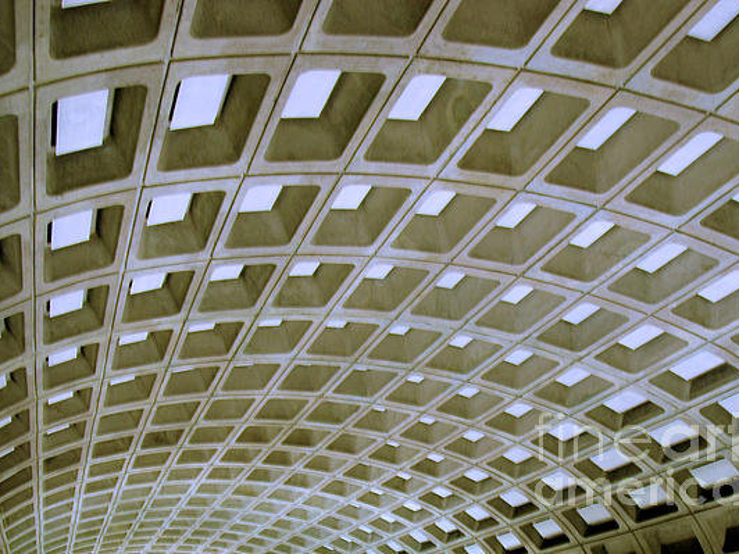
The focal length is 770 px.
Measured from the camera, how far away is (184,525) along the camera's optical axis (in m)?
46.7

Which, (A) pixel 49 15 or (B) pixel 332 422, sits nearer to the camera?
(A) pixel 49 15

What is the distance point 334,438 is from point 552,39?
939 inches

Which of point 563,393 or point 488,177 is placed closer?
point 488,177

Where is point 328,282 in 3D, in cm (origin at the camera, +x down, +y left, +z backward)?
(16, 120, -2274)

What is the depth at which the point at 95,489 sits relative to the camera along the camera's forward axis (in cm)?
3619

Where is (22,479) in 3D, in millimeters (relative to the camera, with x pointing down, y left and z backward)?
(8166, 13954, -31232)

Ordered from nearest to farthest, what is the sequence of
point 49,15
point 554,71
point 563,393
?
point 49,15 → point 554,71 → point 563,393

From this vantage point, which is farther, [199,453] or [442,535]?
[442,535]

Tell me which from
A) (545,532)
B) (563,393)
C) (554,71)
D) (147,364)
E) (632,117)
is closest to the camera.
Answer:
(554,71)

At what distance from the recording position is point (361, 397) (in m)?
30.0

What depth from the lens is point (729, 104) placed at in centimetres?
1528

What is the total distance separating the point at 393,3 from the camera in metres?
13.2

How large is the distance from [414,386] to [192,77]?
19.6 m

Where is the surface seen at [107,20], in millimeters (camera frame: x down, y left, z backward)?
(-4001, 4076, -12069)

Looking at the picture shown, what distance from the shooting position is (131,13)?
1213 centimetres

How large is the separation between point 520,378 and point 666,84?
16.1 m

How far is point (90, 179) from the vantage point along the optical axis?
1532 cm

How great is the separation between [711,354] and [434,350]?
31.0 ft

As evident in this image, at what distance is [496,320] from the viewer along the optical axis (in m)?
25.3

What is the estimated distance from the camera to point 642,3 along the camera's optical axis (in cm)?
1376

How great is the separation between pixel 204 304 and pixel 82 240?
14.9 feet

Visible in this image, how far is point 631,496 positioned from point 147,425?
70.7ft
